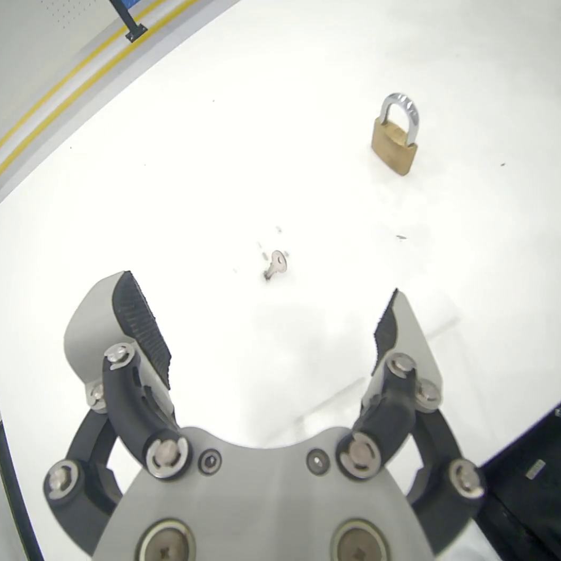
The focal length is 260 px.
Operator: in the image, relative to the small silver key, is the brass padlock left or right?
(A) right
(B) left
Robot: A
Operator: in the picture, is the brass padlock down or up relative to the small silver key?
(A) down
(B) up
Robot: B
